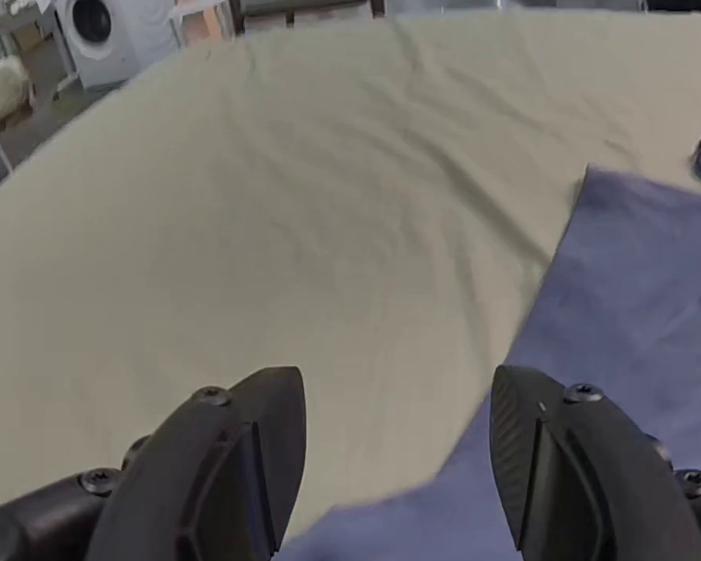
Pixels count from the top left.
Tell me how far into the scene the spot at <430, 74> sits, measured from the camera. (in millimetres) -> That's 609 mm.
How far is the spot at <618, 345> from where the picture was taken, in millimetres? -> 263 mm, roughly.
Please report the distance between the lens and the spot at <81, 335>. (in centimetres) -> Depth: 36.3 cm.
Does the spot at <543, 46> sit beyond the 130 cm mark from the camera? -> no
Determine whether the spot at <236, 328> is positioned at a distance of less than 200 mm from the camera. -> no
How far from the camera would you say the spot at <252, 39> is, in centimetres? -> Roughly 94.5 cm from the viewpoint.
